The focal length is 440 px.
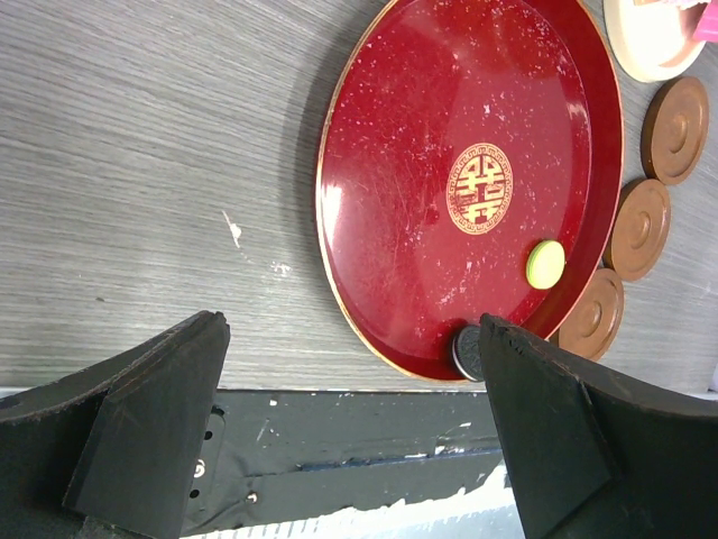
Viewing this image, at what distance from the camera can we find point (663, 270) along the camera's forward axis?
0.526 meters

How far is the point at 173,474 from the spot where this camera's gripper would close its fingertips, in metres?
0.068

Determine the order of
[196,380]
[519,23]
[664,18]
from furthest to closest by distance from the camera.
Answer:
[664,18], [519,23], [196,380]

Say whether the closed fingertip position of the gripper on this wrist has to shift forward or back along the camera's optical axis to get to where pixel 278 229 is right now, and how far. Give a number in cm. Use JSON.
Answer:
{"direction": "forward", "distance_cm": 12.2}

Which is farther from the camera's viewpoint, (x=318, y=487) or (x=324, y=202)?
(x=318, y=487)

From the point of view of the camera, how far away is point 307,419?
314 millimetres

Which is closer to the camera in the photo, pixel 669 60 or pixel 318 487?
pixel 318 487

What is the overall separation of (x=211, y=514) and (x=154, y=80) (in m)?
0.266

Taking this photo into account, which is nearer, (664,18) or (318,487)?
(318,487)

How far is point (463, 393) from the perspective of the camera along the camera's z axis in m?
0.396

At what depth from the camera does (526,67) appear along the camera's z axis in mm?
337

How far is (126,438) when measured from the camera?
0.085 metres

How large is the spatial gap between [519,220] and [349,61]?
20.6 centimetres

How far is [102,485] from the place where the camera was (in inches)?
3.04

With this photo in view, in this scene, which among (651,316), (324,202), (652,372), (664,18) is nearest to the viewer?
(324,202)

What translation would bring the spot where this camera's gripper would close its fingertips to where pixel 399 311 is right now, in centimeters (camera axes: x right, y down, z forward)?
(3.3, 1.1, 17.9)

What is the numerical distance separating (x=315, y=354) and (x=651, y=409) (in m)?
0.252

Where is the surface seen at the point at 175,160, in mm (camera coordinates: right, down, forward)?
(-98, -60, 234)

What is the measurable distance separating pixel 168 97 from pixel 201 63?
0.025 meters

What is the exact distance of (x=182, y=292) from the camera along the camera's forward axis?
251 millimetres

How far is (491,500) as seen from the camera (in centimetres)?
45.0

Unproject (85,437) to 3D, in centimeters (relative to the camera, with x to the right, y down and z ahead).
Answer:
(-4.6, 2.7, 7.2)

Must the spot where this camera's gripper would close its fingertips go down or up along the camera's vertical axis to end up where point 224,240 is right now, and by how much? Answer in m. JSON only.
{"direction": "up", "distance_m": 0.036}

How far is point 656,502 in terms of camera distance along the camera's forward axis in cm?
6.5

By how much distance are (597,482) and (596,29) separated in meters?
0.362

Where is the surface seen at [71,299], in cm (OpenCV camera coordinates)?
(-14.8, 1.4, 22.4)

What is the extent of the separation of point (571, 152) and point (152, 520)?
0.405 m
